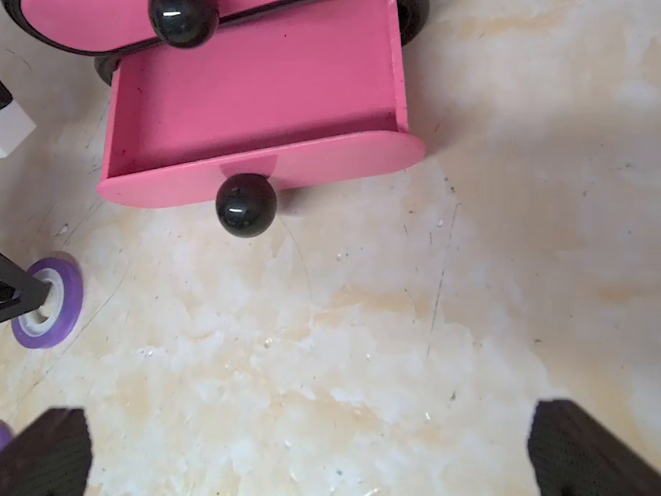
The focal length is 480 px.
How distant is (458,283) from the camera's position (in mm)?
240

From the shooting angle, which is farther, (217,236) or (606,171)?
(217,236)

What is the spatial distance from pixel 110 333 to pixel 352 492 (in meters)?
0.168

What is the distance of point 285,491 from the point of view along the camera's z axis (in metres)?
0.253

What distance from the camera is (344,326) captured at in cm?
25.5

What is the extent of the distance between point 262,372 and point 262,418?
21 mm

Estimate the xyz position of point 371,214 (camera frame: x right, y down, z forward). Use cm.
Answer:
(2.1, -1.8, 25.9)

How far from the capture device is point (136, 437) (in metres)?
0.285

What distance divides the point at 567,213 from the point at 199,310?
0.655 feet

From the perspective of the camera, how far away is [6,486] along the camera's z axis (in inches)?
3.16

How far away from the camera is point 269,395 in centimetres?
26.3

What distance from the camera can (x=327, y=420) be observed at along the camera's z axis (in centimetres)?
25.1

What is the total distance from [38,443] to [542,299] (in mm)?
202

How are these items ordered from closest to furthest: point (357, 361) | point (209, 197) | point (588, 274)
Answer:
point (588, 274)
point (357, 361)
point (209, 197)

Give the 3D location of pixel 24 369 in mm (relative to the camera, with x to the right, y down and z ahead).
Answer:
(-202, 73, 322)

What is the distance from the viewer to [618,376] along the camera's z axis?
0.704ft

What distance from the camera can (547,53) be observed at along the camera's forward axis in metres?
0.242

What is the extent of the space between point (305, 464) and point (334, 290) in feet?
0.256

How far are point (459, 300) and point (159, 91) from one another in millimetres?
214

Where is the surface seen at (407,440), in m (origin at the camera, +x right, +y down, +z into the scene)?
(0.034, 0.079, 0.238)

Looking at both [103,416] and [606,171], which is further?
[103,416]

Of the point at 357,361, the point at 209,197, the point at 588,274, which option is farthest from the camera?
the point at 209,197

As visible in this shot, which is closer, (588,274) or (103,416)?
(588,274)
